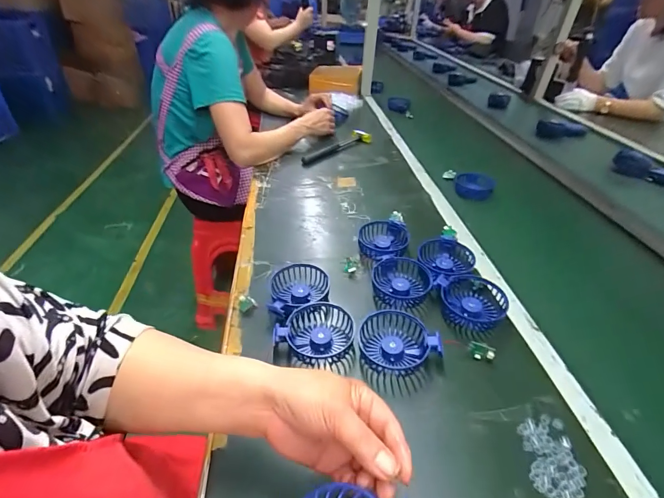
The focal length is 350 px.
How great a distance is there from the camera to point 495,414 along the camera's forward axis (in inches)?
15.45

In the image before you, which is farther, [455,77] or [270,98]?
[455,77]

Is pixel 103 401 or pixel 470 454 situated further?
pixel 470 454

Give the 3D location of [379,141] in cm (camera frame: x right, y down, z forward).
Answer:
(13.7, -30.8, 100.2)

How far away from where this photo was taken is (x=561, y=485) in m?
0.333

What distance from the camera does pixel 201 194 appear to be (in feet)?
3.176

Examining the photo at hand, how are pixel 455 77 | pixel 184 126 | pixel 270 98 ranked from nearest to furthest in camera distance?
pixel 184 126, pixel 270 98, pixel 455 77

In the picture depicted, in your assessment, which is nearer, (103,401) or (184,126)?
(103,401)

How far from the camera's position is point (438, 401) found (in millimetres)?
412

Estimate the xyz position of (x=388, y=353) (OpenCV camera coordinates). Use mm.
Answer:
(72, 133, 445)

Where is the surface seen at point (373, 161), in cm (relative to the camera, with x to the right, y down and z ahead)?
(10.5, -22.3, 89.0)

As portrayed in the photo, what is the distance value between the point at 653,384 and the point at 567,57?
50.37 inches

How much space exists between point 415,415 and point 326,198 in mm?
477

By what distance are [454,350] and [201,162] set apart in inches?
31.31

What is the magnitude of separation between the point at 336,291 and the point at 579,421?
349mm

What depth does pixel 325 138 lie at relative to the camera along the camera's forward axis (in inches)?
38.72

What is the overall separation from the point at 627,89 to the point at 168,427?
182.7 centimetres

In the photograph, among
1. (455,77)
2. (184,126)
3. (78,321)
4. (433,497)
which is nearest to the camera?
(78,321)

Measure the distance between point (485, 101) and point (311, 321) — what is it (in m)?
1.296

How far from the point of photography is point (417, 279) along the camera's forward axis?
550mm

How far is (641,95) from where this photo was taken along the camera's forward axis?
131.9 centimetres

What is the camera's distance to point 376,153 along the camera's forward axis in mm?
948

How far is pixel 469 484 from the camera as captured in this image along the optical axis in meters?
0.347
